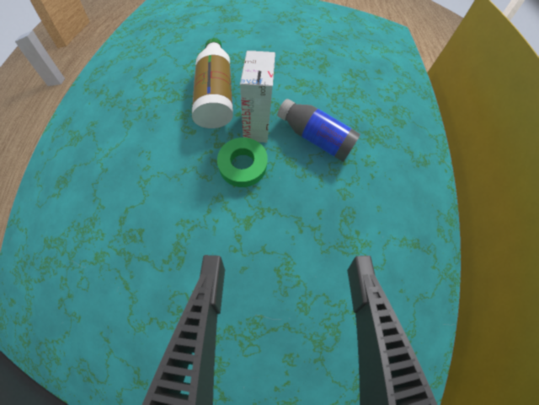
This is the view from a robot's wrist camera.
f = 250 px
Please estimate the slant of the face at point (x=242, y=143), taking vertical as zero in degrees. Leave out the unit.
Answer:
88
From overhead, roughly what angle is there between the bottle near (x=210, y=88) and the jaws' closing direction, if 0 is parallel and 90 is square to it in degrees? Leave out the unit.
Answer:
82
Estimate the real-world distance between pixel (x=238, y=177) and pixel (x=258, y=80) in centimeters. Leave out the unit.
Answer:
12.1
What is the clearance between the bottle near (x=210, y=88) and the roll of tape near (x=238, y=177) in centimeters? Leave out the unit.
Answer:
3.6
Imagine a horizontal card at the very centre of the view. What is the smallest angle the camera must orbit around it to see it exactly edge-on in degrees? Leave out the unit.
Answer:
71
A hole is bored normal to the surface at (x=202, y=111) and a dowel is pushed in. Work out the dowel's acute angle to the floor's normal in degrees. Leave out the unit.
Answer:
90
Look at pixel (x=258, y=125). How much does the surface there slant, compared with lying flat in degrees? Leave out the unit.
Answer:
90
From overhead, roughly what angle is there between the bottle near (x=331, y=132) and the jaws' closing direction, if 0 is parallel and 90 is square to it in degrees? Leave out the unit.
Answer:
33
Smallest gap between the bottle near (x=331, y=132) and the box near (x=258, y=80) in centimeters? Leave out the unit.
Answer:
1.1
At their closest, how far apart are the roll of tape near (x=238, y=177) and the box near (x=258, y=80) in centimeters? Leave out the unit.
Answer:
0.6
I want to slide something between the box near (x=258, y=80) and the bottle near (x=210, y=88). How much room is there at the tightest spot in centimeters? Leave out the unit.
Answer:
1.7
